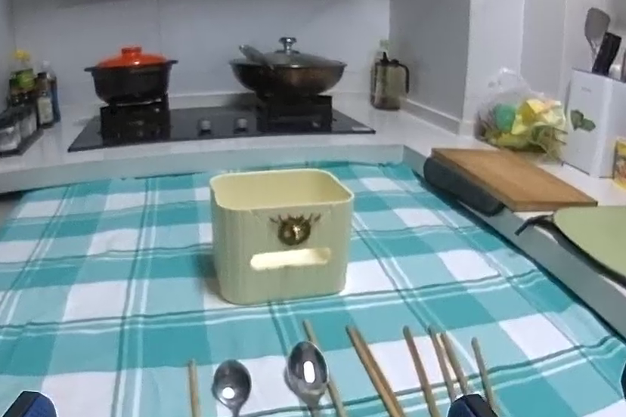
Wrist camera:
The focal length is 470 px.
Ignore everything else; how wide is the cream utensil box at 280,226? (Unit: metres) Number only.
0.162
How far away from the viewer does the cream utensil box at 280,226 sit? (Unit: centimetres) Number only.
51.8
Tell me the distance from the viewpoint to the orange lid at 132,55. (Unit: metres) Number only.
1.101
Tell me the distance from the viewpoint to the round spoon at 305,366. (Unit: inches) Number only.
17.1
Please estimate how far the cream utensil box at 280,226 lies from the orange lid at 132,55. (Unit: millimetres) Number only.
838
